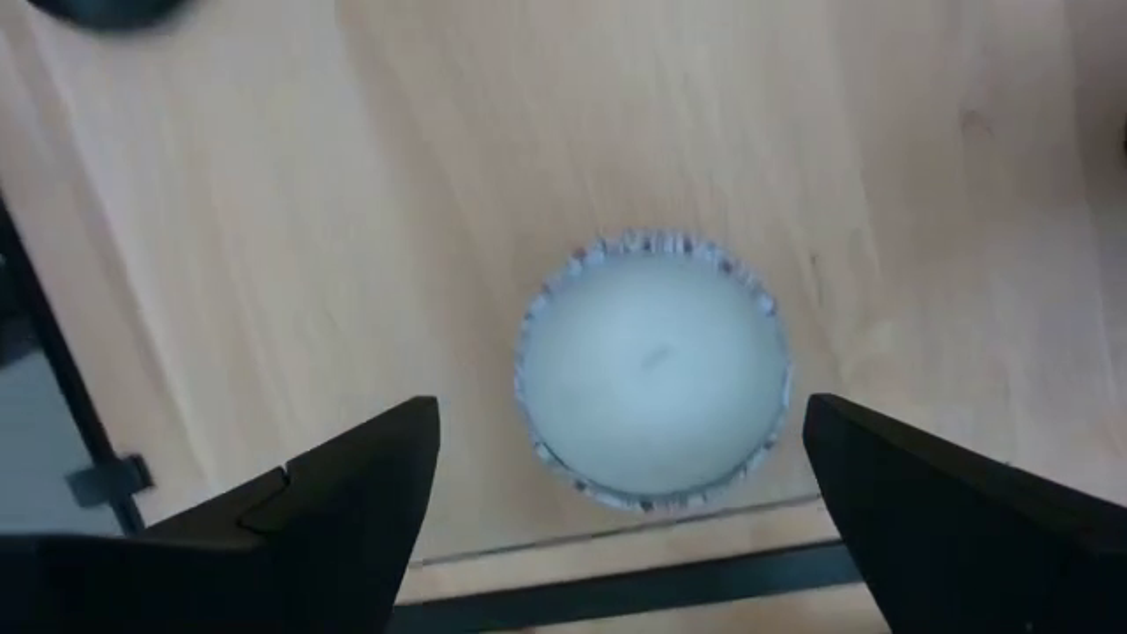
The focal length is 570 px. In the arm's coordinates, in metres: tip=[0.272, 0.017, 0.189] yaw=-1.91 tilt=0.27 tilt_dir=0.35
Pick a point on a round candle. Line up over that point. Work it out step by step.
Round candle: pixel (655, 361)
Where the gripper would land: (626, 395)
Error right in the picture: about 0.006 m
Error up in the picture: about 0.007 m
Picture right, in the arm's axes = (cos(yaw), sin(yaw)) = (cos(-1.91), sin(-1.91)) = (-0.333, -0.943)
Picture up, in the arm's axes = (-sin(yaw), cos(yaw)) = (0.943, -0.333)
Move = error right * picture right + error up * picture up = 0.006 * (-0.333, -0.943) + 0.007 * (0.943, -0.333) = (0.005, -0.008) m
Target = tip + move = (0.272, 0.017) + (0.005, -0.008) = (0.277, 0.009) m
Distance to move = sqrt(0.005^2 + (-0.008)^2) = 0.009 m
Already lined up (within 0.02 m)? 0.009 < 0.02, so yes
